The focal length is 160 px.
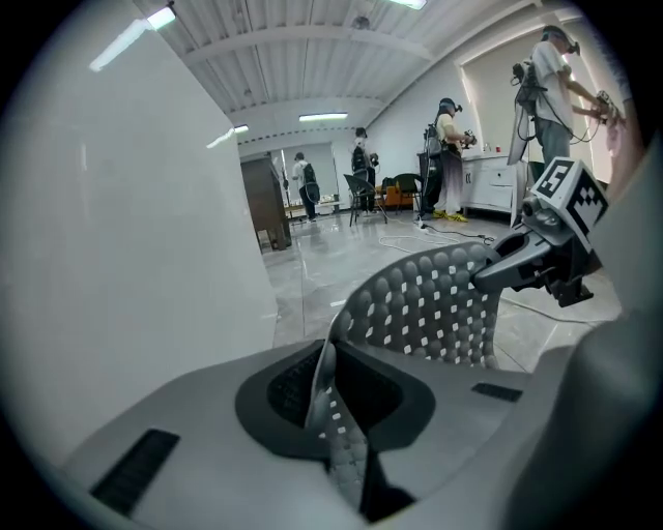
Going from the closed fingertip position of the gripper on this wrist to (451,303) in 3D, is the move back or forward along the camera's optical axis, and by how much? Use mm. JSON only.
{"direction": "forward", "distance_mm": 41}

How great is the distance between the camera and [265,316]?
1.233 feet

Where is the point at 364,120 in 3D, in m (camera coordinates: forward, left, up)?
(3.677, -1.085, 4.332)

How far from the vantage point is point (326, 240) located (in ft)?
4.441

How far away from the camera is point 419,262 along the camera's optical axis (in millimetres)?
152

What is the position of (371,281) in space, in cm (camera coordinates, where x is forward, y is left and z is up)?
(14.0, -3.9, -1.6)

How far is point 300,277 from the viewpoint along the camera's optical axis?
2.346 ft

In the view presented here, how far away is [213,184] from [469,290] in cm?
40.9

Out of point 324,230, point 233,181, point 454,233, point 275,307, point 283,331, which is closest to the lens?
point 233,181

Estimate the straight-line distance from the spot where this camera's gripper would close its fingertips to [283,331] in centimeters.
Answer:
34.9

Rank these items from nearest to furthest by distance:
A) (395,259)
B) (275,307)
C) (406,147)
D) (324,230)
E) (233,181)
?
(233,181)
(275,307)
(395,259)
(324,230)
(406,147)

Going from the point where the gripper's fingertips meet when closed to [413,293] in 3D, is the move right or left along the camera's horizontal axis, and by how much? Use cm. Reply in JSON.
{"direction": "right", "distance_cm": 8.1}

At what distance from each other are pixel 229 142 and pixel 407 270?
1.510 ft

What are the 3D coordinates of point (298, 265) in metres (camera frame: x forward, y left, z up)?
(0.874, 0.165, -0.008)

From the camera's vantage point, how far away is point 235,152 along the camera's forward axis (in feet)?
1.079

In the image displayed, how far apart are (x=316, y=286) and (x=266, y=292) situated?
229 millimetres

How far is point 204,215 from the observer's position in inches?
7.36

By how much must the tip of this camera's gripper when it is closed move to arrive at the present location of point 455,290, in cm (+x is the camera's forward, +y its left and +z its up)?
(4.2, -14.0, 2.3)

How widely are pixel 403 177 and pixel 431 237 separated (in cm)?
175.1

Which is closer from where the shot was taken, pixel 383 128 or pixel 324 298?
pixel 324 298

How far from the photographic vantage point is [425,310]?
0.496 feet

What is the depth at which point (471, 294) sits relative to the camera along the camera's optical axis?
14.8cm

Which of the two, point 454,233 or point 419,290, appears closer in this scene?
point 419,290

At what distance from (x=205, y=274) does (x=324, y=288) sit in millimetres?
456

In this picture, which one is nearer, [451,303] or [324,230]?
[451,303]

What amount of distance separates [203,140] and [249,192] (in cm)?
103.1

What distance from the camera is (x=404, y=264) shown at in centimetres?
15.0
